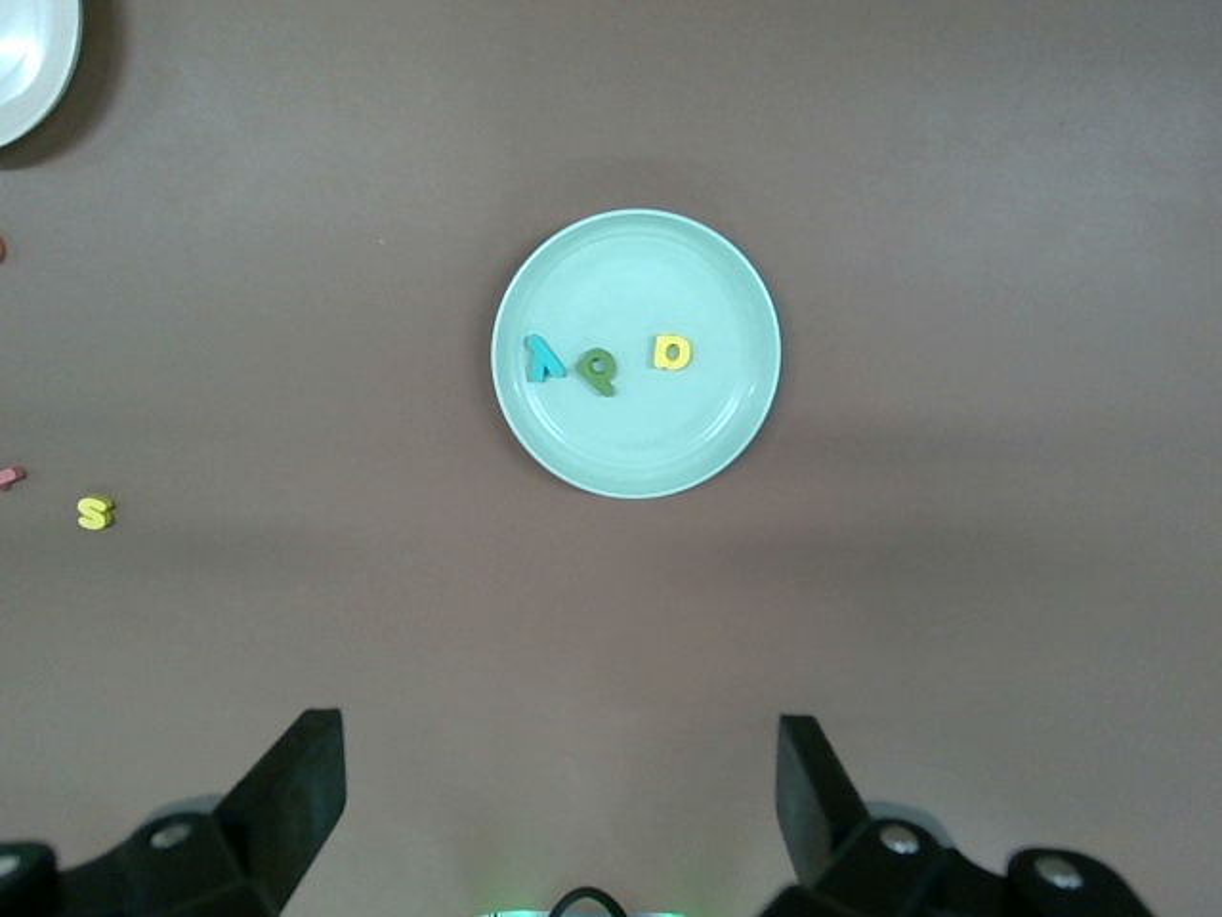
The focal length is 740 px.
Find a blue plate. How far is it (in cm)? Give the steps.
Pixel: (621, 277)
Opposite edges: (491, 354), (779, 354)
Size in the image = 779 - 491 = 288 px
True size ~ 19.8 cm
Depth = focal length * true size / size in the image = 740 * 19.8 / 288 = 50.9 cm
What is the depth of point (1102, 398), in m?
0.554
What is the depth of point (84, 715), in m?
0.592
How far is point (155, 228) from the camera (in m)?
0.496
